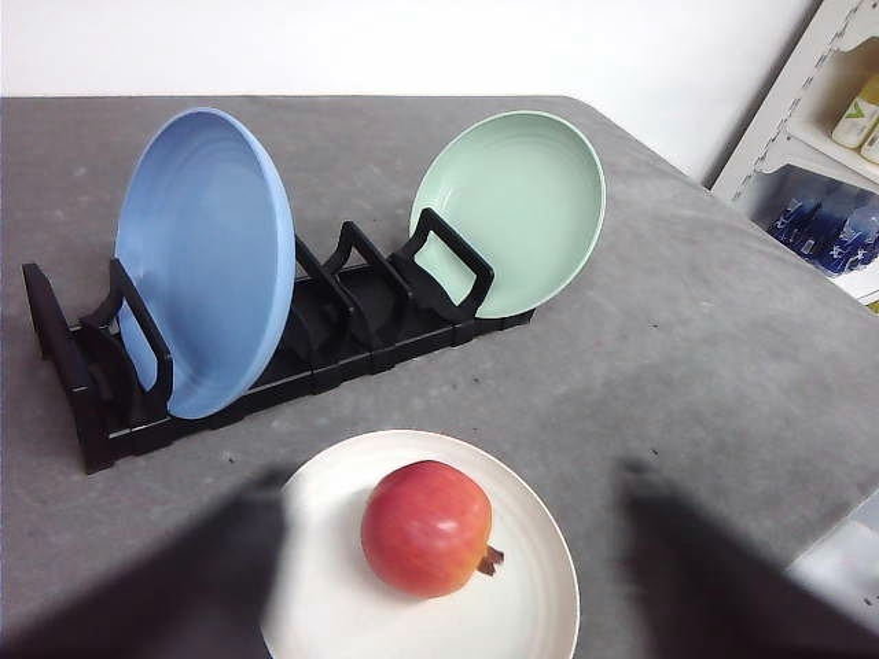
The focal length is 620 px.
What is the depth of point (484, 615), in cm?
39.3
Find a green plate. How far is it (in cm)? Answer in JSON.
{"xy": [517, 184], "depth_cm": 61.1}
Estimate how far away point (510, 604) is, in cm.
40.2
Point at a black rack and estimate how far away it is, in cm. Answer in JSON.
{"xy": [374, 326], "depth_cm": 54.2}
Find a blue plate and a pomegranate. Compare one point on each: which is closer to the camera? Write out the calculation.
Blue plate: at (206, 247), depth ≈ 44.1 cm
Pomegranate: at (426, 527), depth ≈ 35.9 cm
Compare the depths: 35.9 < 44.1
Answer: pomegranate
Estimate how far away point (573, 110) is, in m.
1.120
